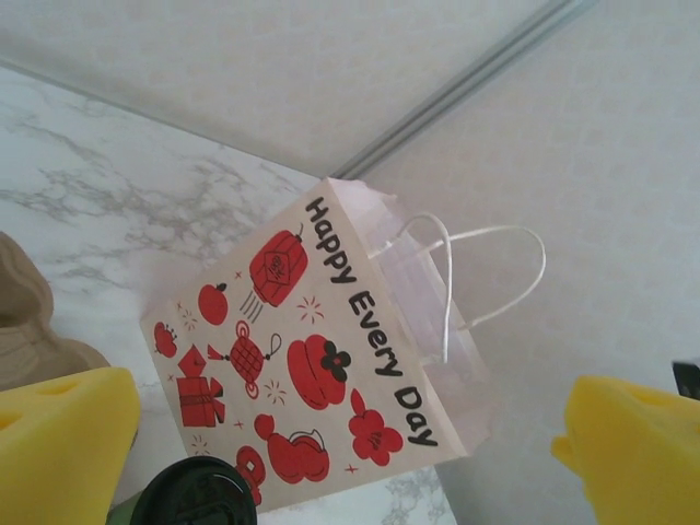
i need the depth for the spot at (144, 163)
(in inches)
21.4 inches
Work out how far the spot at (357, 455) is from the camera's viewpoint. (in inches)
12.1 inches
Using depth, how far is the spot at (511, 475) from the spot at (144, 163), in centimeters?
73.0 centimeters
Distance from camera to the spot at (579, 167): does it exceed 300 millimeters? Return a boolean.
True
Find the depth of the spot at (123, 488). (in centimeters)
35.1 centimeters
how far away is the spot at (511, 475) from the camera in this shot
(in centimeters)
70.1 centimeters
